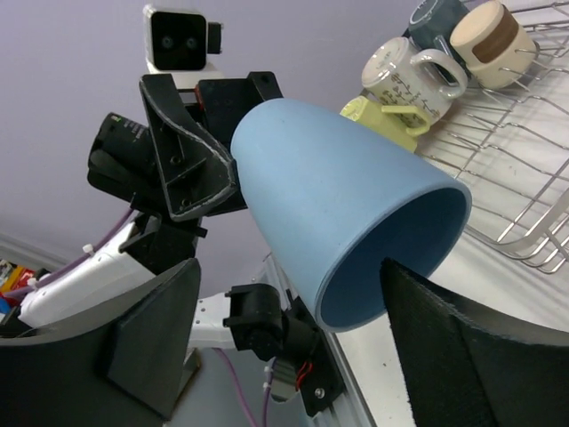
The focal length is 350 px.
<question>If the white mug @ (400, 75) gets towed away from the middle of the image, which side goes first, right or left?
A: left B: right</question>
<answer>B</answer>
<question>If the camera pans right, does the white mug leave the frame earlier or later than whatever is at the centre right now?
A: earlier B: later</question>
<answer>B</answer>
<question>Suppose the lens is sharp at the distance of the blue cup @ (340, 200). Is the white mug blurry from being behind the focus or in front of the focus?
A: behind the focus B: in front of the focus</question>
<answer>A</answer>
